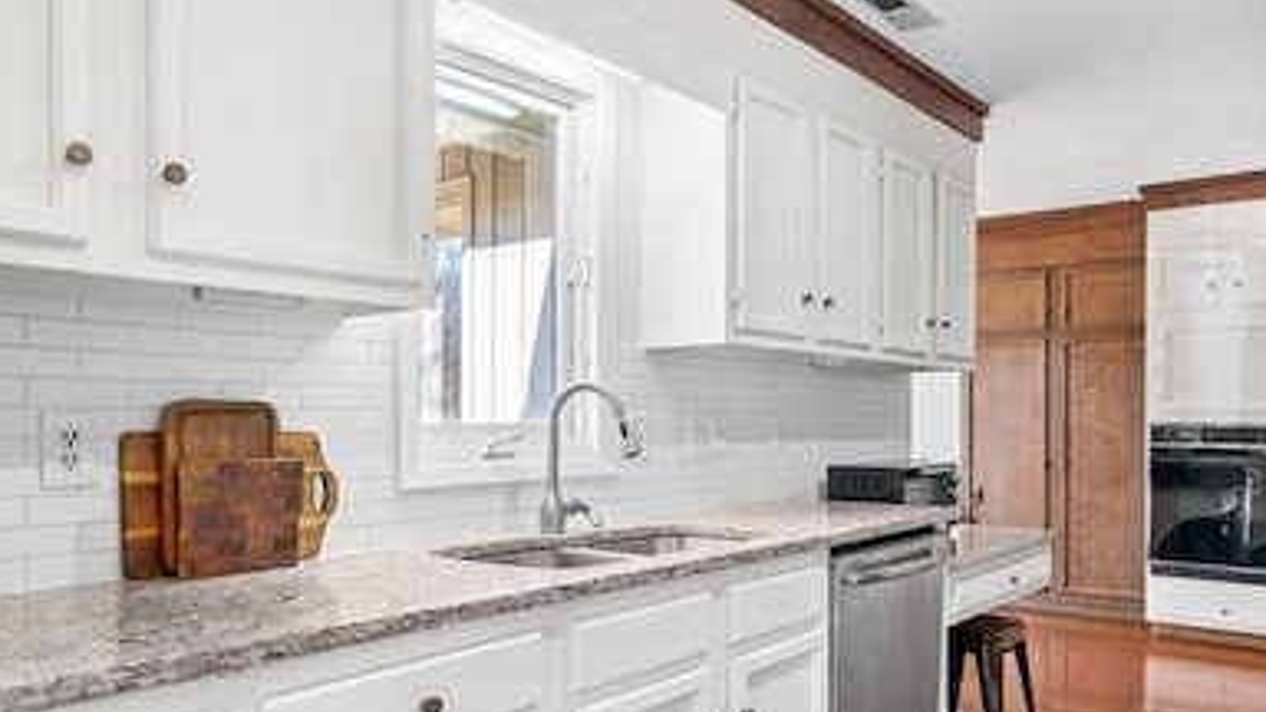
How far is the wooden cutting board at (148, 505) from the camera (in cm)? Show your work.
Edge pixels: (118, 505), (339, 505)
Real size ≈ 39.3 cm
Apparent size = 339 − 118 = 221 px
Focal length ≈ 1010 px
Depth = focal length × real size ÷ apparent size = 1010 × 39.3 ÷ 221 = 179.6 cm
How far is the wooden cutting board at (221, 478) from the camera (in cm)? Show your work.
Edge pixels: (230, 399), (230, 575)
Real size ≈ 32.8 cm
Apparent size = 575 − 399 = 176 px
Depth = focal length × real size ÷ apparent size = 1010 × 32.8 ÷ 176 = 188.2 cm
